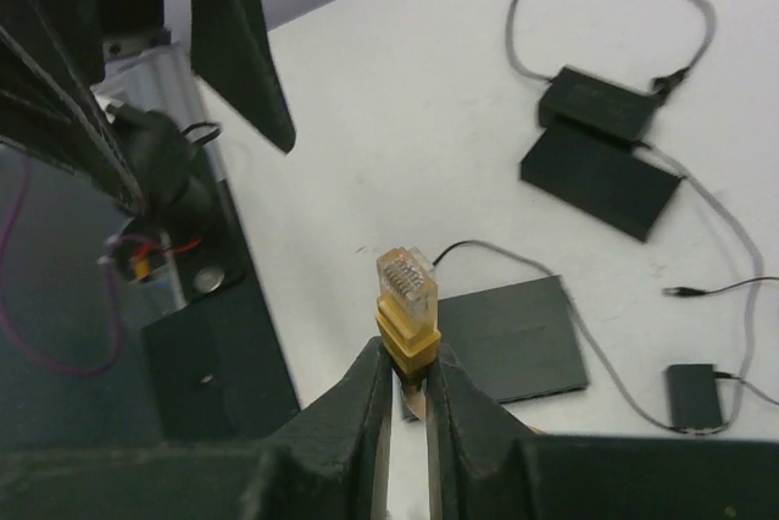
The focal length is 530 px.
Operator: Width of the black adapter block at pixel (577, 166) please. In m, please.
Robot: 0.07 m wide.
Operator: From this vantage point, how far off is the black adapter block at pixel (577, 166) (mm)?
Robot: Approximately 507 mm.
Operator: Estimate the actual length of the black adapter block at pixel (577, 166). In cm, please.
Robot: Somewhere around 13 cm.
